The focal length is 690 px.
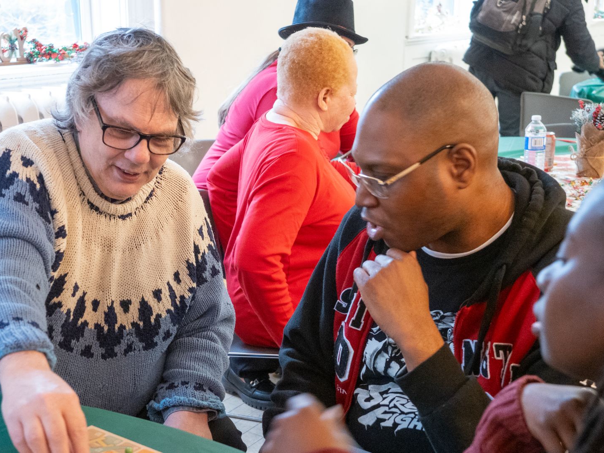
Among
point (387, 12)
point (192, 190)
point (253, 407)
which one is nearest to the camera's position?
point (192, 190)

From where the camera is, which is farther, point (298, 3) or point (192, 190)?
point (298, 3)

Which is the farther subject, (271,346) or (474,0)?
(474,0)

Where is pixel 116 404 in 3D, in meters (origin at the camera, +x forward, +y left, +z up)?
(1.59, 0.43, -0.41)

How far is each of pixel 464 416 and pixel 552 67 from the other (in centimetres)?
471

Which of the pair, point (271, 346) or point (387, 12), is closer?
point (271, 346)

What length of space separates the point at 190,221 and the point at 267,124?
0.84 m

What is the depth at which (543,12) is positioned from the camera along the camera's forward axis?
5.04 m

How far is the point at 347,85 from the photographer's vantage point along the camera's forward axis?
2.59 meters

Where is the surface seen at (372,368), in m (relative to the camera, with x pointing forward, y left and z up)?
(1.46, -0.15, -0.30)

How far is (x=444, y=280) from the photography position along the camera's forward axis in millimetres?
1411

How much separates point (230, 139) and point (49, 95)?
3.78ft

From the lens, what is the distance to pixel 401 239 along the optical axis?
137 cm

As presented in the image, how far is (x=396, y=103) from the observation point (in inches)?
52.0

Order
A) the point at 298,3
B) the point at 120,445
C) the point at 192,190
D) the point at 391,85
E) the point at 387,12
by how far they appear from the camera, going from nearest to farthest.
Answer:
1. the point at 120,445
2. the point at 391,85
3. the point at 192,190
4. the point at 298,3
5. the point at 387,12

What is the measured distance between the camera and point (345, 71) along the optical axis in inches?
101

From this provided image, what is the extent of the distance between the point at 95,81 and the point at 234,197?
1161 mm

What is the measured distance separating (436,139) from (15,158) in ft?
2.84

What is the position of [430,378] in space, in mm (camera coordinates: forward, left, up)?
(1196, -220, -262)

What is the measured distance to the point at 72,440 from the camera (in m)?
1.05

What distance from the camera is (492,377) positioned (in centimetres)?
129

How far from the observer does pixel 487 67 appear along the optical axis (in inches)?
204

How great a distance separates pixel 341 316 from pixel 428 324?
0.98ft
